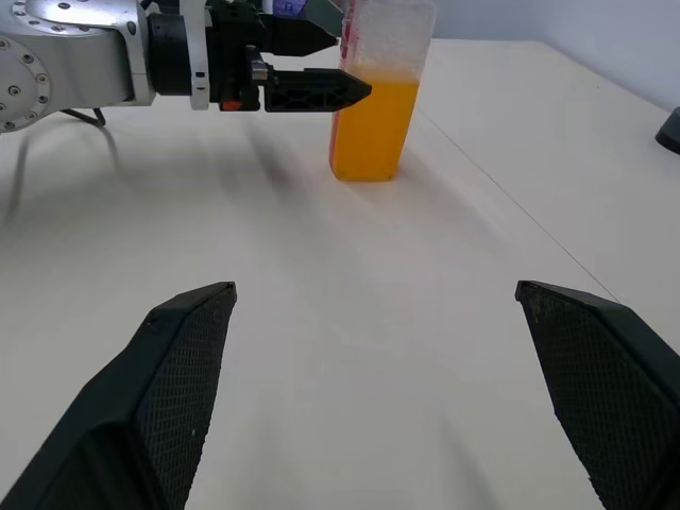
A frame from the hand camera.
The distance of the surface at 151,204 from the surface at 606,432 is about 28.3 centimetres.
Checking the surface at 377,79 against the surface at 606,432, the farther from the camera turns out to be the surface at 377,79.
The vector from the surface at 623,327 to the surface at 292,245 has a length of 22.1 centimetres.
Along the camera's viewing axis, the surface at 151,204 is 28.5 centimetres out.
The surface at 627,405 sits 6.5 centimetres from the camera.
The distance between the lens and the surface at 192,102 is 27.9 centimetres.
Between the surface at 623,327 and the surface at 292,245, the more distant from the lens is the surface at 292,245.
